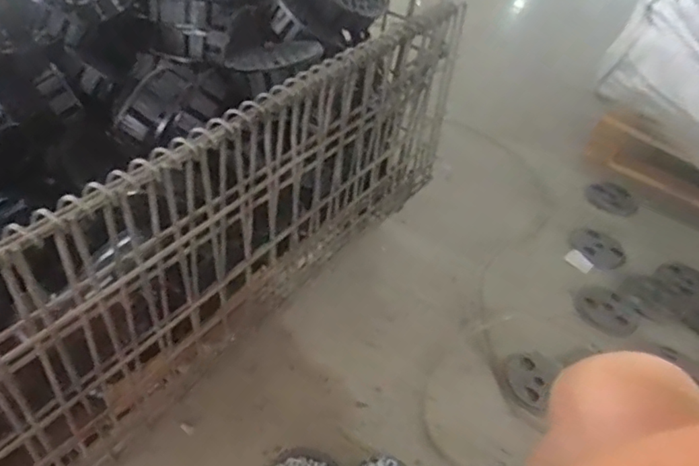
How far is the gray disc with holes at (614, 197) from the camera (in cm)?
138.2
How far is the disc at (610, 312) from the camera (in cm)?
111.6
